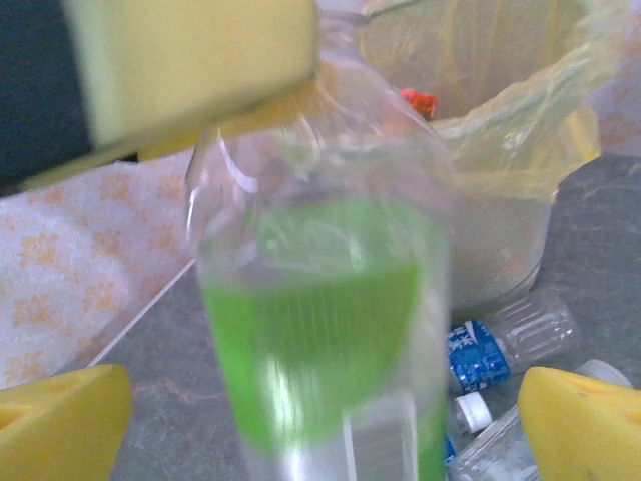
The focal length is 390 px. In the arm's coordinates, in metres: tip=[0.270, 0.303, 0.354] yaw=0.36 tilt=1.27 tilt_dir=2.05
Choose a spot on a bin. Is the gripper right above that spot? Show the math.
Bin: pixel (521, 90)
Where the gripper would land: (326, 384)
Error right in the picture: about 0.104 m
Error up in the picture: about 0.178 m
Picture right, in the arm's axes = (cos(yaw), sin(yaw)) = (cos(0.36), sin(0.36)) = (0.936, 0.352)
Picture up, in the arm's axes = (-sin(yaw), cos(yaw)) = (-0.352, 0.936)
Move = error right * picture right + error up * picture up = 0.104 * (0.936, 0.352) + 0.178 * (-0.352, 0.936) = (0.035, 0.203) m
Target = tip + move = (0.270, 0.303) + (0.035, 0.203) = (0.305, 0.506) m
Distance to move = sqrt(0.035^2 + 0.203^2) = 0.206 m
Lined up (within 0.02 m)? 0.206 >= 0.02, so no
